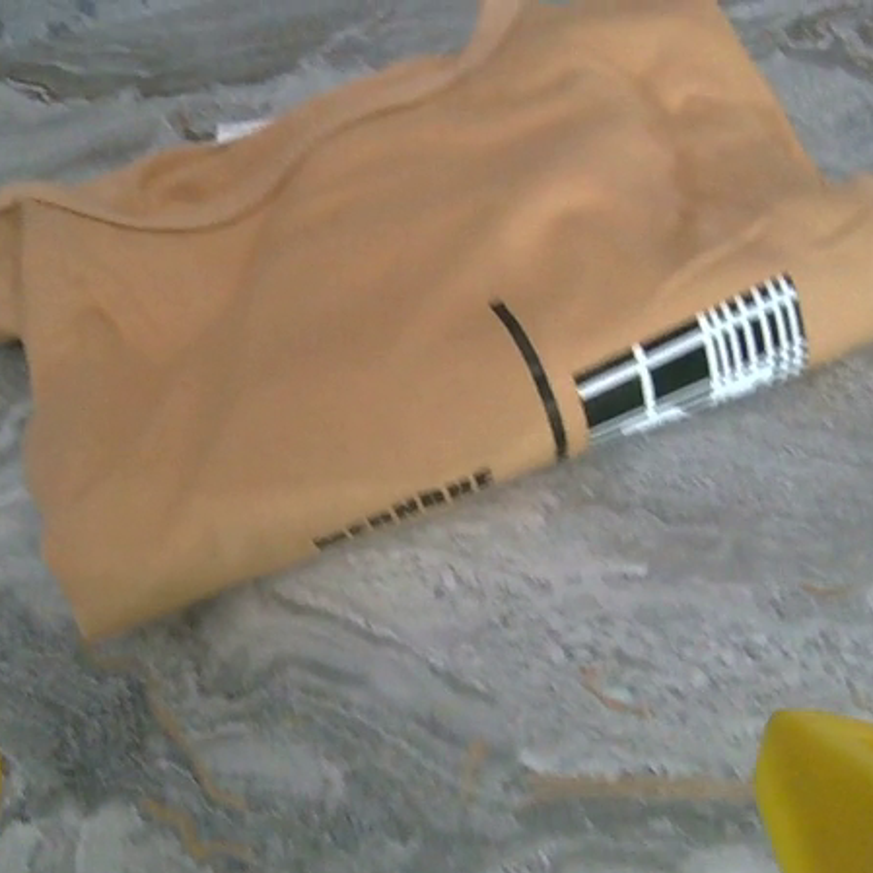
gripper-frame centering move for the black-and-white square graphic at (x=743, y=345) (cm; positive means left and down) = [-8, -2]
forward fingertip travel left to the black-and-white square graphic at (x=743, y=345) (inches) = 4
